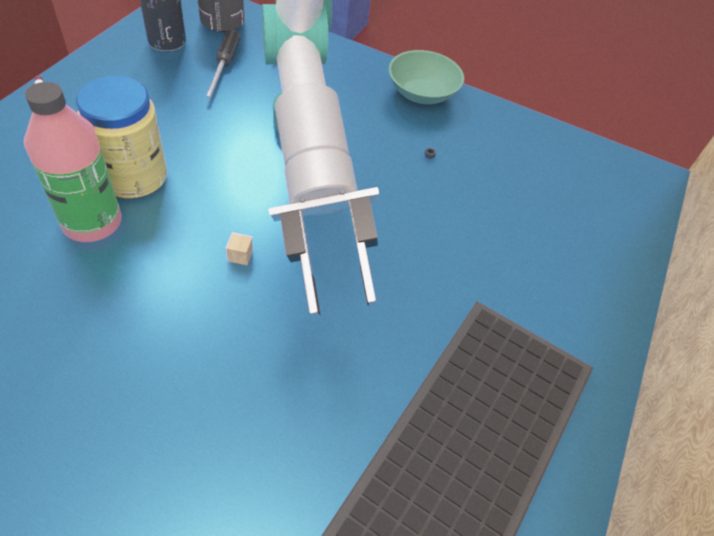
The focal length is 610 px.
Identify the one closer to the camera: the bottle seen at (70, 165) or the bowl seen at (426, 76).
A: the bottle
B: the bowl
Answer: A
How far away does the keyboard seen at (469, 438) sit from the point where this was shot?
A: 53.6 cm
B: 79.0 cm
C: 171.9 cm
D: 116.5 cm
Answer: A
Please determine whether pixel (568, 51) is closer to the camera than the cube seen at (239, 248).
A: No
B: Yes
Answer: A
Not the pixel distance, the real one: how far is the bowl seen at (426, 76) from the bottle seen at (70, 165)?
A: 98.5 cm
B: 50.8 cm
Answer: B
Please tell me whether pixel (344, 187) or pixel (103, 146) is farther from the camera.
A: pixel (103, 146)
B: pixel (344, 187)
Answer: A
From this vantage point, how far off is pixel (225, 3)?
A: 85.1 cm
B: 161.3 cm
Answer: A
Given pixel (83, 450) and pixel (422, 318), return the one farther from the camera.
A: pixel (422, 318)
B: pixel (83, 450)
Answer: A
